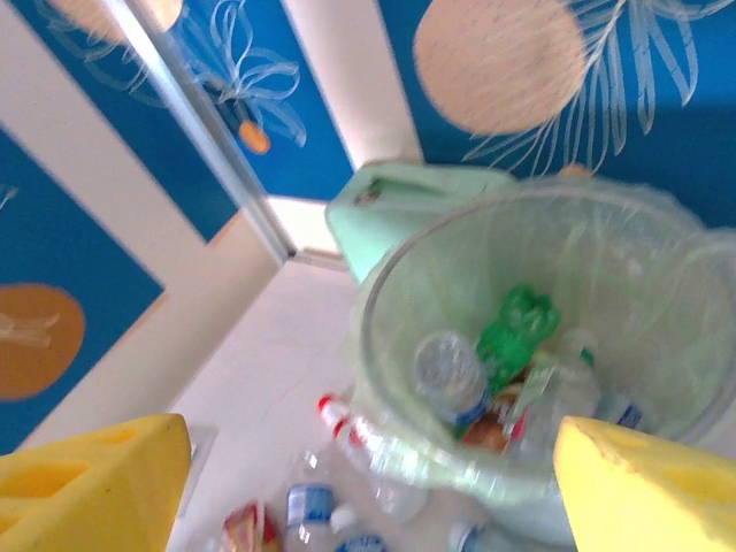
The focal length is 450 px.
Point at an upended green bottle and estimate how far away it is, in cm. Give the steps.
Position in the image: (527, 319)
Edge pixels: (492, 322), (531, 354)
Span in the image = sqrt((531 - 492)^2 + (354 - 322)^2) = 50 px
True span: about 5.1 cm
Distance = focal length * true span / span in the image = 450 * 5.1 / 50 = 45.9 cm
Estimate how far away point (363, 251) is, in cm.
64.7
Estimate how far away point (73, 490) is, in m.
0.063
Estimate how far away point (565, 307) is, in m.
0.484
